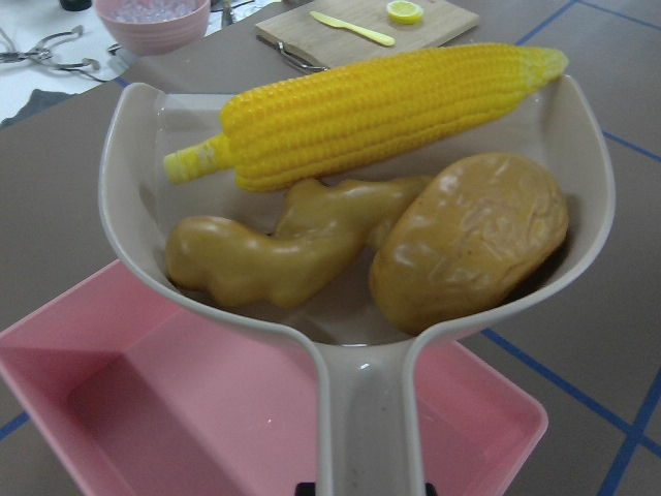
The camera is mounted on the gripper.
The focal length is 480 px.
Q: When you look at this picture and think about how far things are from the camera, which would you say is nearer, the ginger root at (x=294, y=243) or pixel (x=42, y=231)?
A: The ginger root at (x=294, y=243).
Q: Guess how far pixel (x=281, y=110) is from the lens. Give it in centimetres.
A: 19.9 centimetres.
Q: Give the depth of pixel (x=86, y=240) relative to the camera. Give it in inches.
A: 20.8 inches.
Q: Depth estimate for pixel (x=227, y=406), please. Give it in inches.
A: 16.2 inches.
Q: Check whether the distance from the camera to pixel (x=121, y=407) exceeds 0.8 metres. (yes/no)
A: No.
